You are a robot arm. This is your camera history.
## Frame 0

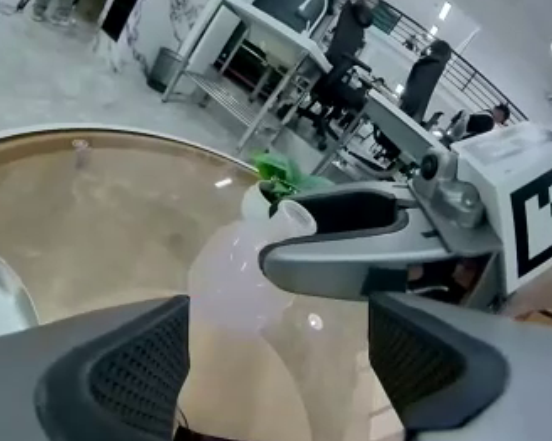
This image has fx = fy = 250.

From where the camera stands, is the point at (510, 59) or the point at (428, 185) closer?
The point at (428, 185)

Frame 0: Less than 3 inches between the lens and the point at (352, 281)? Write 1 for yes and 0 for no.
0

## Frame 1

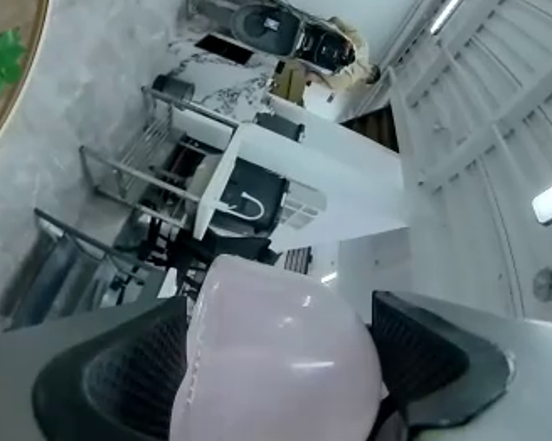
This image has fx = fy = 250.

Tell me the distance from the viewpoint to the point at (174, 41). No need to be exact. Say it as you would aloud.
Sixty-one inches

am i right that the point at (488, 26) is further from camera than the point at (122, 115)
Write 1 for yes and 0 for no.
1

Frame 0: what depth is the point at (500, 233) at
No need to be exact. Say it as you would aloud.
Five inches

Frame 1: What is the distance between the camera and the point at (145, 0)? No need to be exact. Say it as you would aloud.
Forty inches

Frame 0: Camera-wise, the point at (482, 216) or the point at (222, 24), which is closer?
The point at (482, 216)

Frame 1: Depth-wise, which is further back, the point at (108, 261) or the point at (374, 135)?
The point at (374, 135)

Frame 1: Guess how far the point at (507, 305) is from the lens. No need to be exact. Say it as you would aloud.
Fifty-nine inches

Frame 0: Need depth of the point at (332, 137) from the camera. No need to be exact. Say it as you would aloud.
Seventy-four inches

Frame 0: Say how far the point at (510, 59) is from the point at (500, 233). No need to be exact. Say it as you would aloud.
Three hundred forty-two inches

